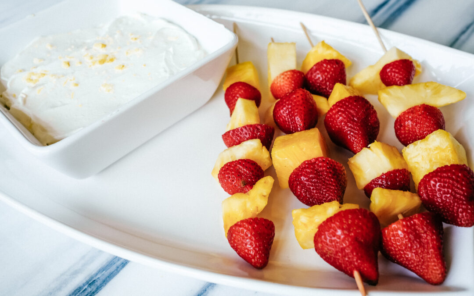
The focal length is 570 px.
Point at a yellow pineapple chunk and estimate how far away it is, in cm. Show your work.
Location: (418, 96)
Opposite edges: (379, 99), (465, 93)
Apparent size = sqrt((465 - 379)^2 + (99 - 93)^2) = 86 px
Real size: about 5.2 cm
Depth = focal length * real size / apparent size = 570 * 5.2 / 86 = 34.5 cm
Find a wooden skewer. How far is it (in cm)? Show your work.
Location: (235, 33)
Opposite edges: (234, 22), (237, 63)
Apparent size = sqrt((237 - 234)^2 + (63 - 22)^2) = 41 px
Real size: about 3.2 cm
Depth = focal length * real size / apparent size = 570 * 3.2 / 41 = 44.5 cm
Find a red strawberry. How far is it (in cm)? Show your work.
Location: (351, 243)
Opposite edges: (333, 215), (377, 282)
Apparent size = sqrt((377 - 333)^2 + (282 - 215)^2) = 80 px
Real size: about 3.9 cm
Depth = focal length * real size / apparent size = 570 * 3.9 / 80 = 27.8 cm
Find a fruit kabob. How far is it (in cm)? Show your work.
Location: (319, 170)
Opposite edges: (302, 26), (363, 293)
Apparent size = sqrt((363 - 302)^2 + (293 - 26)^2) = 274 px
Real size: about 15.4 cm
Depth = focal length * real size / apparent size = 570 * 15.4 / 274 = 32.0 cm
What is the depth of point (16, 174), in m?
0.353
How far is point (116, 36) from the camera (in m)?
0.404
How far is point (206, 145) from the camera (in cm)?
37.2
